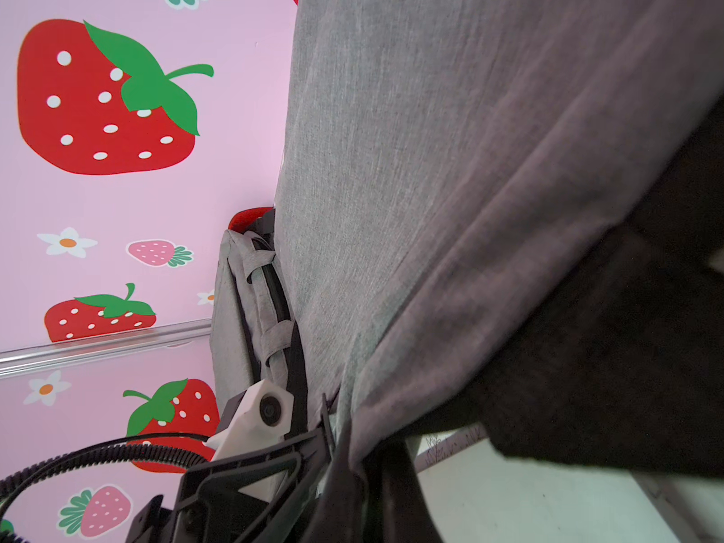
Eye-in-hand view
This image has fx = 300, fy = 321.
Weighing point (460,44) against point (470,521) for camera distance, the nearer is point (460,44).
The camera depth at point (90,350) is 25.4 inches.
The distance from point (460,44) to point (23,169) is 20.9 inches.
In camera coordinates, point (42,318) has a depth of 22.2 inches.
